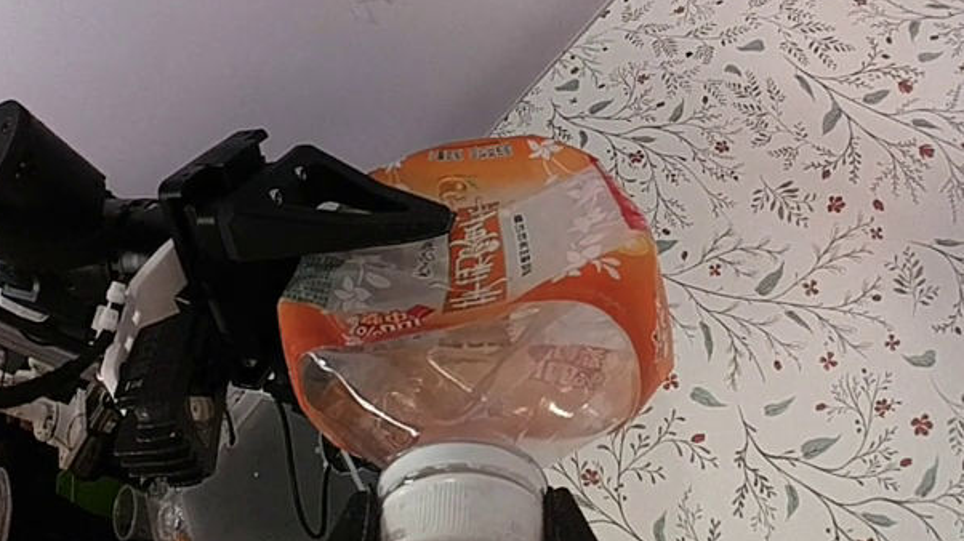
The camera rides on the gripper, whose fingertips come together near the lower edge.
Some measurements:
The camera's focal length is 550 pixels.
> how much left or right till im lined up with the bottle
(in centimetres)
Compared with the fingertips, the bottle sits off to the side by 0.2 cm right.
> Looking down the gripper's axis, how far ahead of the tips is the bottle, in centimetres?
Projected onto the approach axis, the distance from the fingertips to the bottle comes to 4.1 cm.
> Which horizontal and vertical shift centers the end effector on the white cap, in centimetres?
The gripper is lined up with the white cap once it moves 0.0 cm left and 1.6 cm up.
